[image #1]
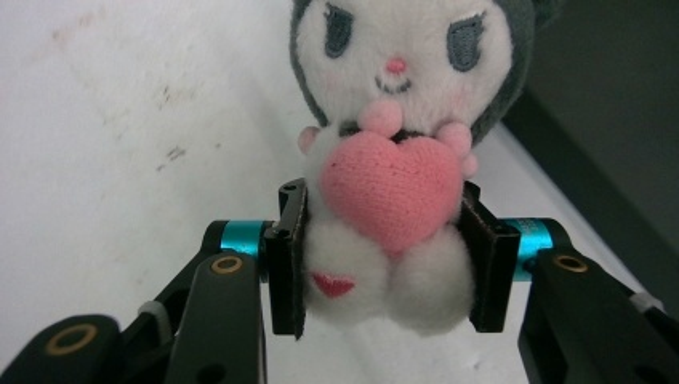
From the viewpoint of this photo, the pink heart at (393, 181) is 5.7 cm away.
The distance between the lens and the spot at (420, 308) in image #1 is 6.7 cm.
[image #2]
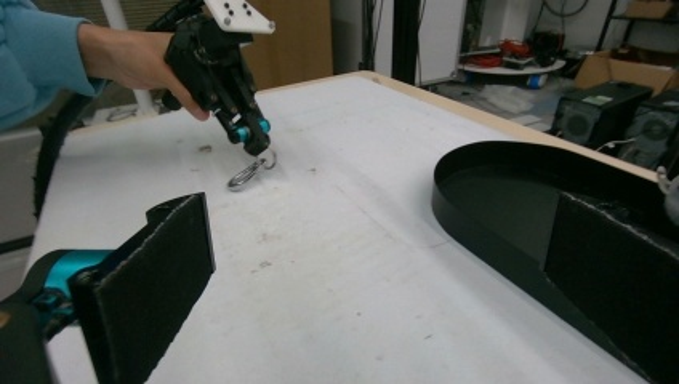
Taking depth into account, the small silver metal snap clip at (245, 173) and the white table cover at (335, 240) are 14.5 cm apart.
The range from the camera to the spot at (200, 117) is 35.2 cm.
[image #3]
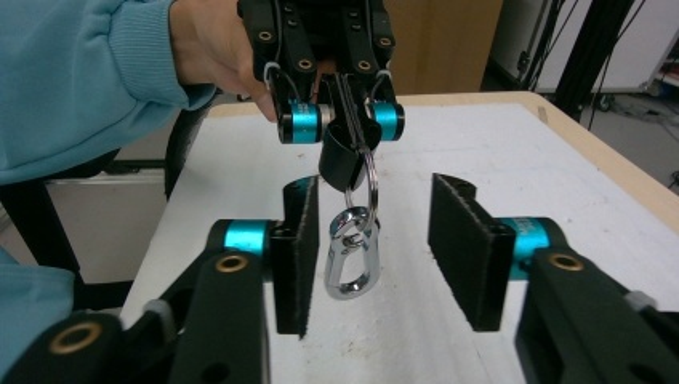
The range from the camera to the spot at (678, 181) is 149.2 cm.
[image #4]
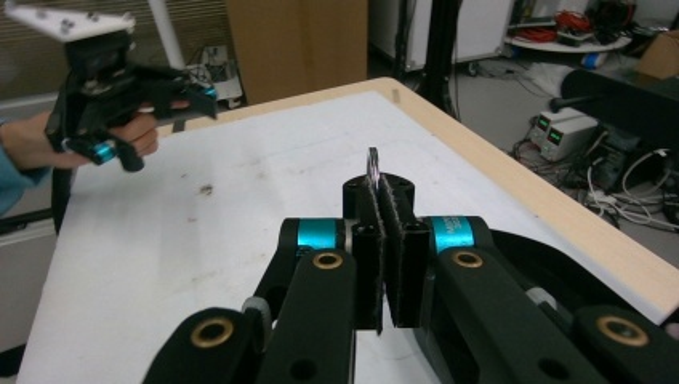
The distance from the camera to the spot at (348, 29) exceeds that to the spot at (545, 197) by 155.0 cm.
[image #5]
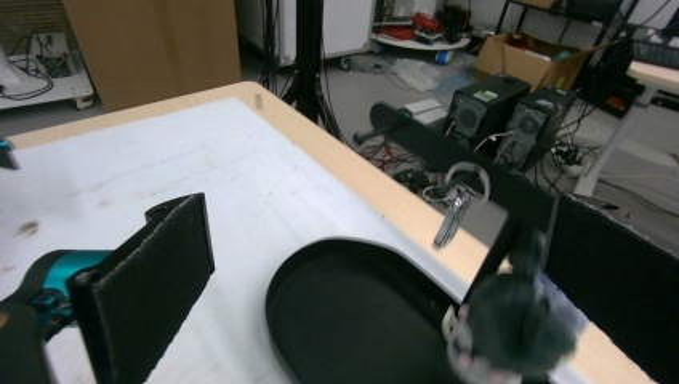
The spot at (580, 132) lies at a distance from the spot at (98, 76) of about 260.2 cm.
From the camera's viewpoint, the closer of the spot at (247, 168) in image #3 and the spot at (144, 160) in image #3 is the spot at (247, 168) in image #3.
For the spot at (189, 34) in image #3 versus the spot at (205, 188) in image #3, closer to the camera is the spot at (189, 34) in image #3.
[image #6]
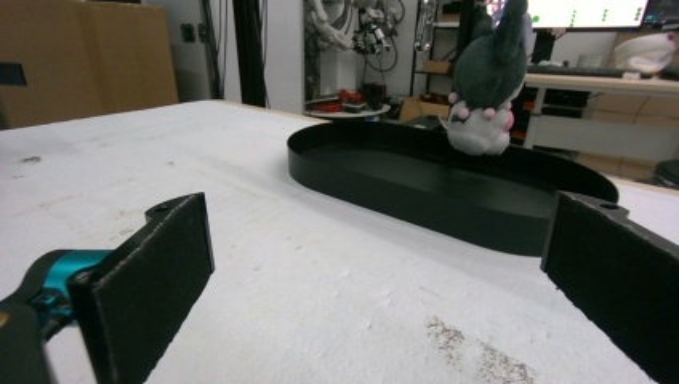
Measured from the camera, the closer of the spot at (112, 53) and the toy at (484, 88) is the toy at (484, 88).
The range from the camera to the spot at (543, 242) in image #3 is 7.6 cm.
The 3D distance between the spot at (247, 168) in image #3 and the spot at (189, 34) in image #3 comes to 21.1 cm.
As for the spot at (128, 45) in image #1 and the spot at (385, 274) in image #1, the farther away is the spot at (128, 45) in image #1.
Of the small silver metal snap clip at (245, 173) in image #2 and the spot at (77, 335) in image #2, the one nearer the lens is the spot at (77, 335) in image #2.
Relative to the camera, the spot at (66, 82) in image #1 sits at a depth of 18.0 cm.
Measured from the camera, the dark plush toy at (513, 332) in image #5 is 19.9 cm away.
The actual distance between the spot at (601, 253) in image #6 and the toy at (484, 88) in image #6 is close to 24.1 cm.
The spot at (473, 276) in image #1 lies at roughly 7.4 cm from the camera.
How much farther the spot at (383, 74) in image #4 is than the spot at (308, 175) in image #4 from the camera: 190.8 cm.
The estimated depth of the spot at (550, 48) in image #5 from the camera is 228.6 cm.
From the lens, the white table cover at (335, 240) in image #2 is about 28.5 cm away.
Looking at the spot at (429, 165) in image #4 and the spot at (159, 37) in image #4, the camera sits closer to the spot at (429, 165) in image #4.
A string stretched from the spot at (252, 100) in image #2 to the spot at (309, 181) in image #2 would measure 10.4 cm.
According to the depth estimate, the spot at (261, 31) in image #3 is 14.2 cm from the camera.
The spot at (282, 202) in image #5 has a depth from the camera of 44.4 cm.
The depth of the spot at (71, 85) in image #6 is 168.6 cm.
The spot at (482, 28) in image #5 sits 303.2 cm from the camera.
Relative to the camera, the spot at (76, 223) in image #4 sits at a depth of 41.7 cm.
